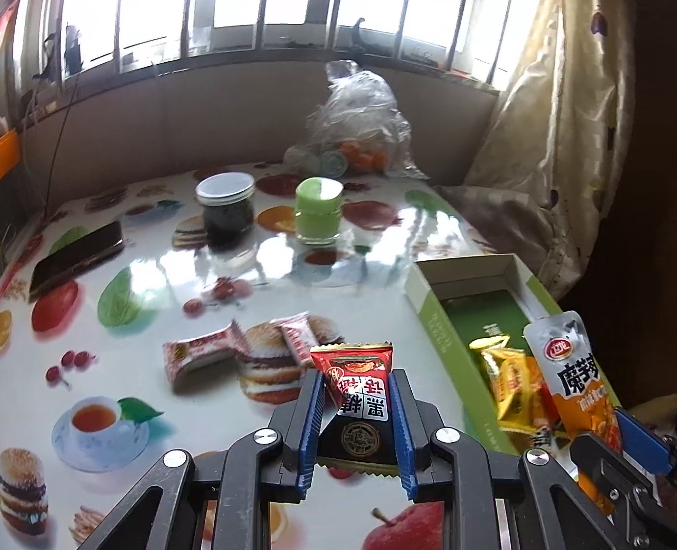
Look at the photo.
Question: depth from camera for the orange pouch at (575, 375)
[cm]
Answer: 11.1 centimetres.

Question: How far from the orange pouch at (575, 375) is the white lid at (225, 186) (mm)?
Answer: 364 millimetres.

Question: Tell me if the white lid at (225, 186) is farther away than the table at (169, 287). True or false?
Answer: True.

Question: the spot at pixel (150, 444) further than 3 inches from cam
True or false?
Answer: True.

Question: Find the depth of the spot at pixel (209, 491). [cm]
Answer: 6.1 centimetres.

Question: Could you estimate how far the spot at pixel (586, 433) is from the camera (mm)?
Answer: 91 millimetres.

